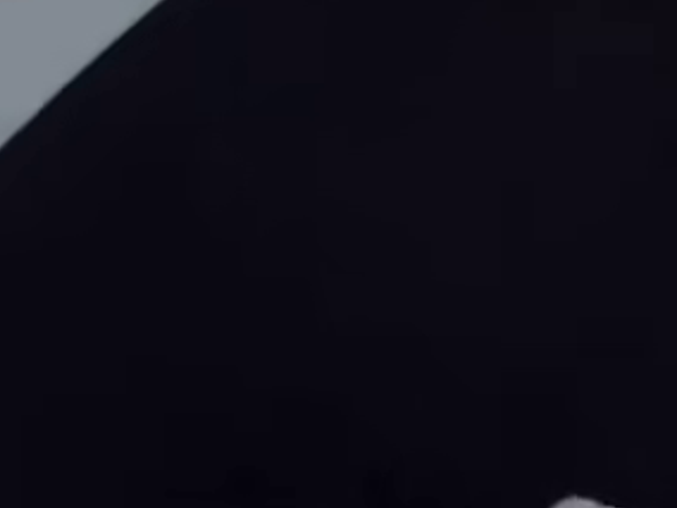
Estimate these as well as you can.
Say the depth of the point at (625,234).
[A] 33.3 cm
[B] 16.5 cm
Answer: [A] 33.3 cm
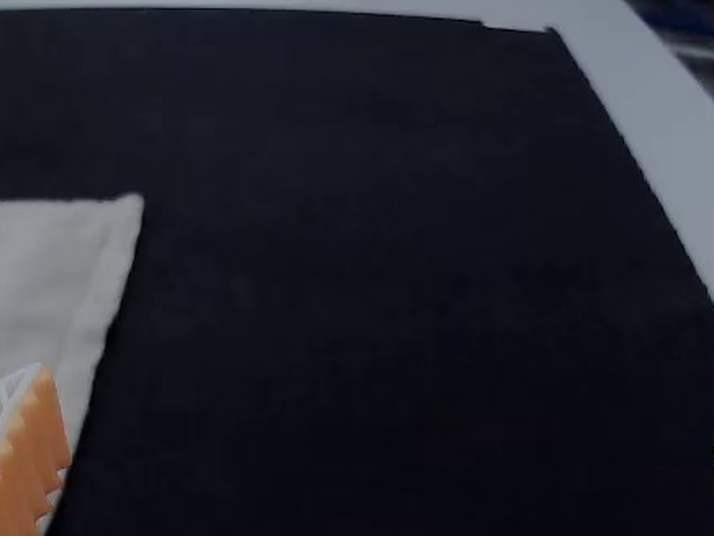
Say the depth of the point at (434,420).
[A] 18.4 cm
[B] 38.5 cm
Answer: [B] 38.5 cm
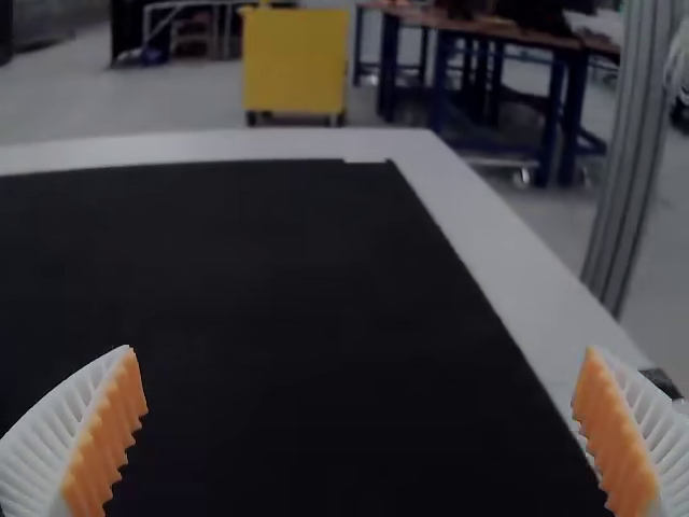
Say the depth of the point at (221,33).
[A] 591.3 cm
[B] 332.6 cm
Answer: [A] 591.3 cm
